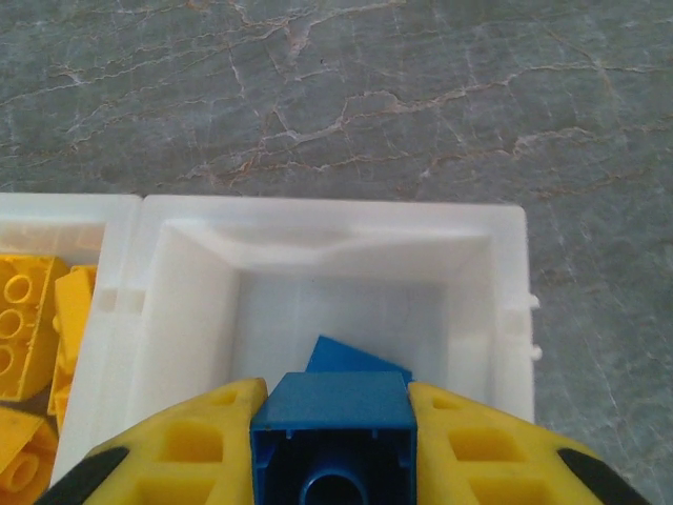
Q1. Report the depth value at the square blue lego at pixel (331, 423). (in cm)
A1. About 7.4 cm.

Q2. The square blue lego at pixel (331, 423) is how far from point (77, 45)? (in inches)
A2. Roughly 11.5 in in a straight line.

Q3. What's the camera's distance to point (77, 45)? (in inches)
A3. That's 10.1 in.

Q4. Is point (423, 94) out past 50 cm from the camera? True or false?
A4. False

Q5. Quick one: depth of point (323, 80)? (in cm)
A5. Its depth is about 23.2 cm.

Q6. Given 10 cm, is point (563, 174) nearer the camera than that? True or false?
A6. False

